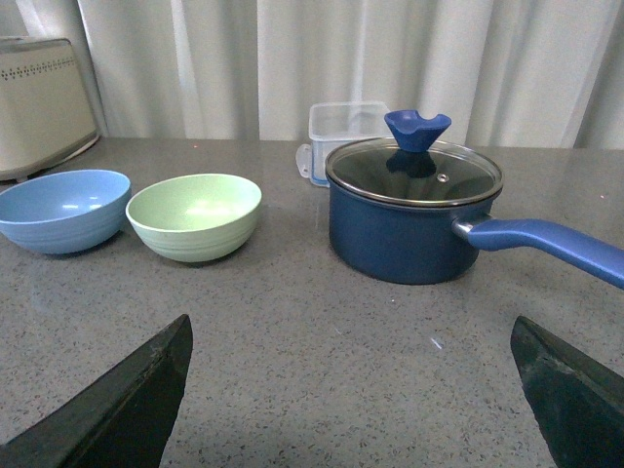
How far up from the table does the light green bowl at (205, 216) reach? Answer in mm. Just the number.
56

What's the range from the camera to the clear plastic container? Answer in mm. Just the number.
715

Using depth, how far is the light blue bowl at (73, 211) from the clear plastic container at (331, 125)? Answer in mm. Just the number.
447

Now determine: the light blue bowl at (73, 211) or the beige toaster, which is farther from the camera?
beige toaster

